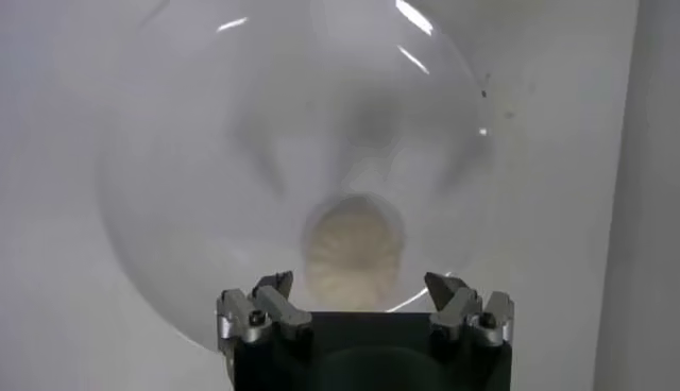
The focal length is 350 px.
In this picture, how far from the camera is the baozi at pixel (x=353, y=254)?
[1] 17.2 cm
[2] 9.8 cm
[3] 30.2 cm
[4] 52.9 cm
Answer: 3
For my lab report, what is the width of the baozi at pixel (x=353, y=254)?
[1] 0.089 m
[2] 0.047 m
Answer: 1
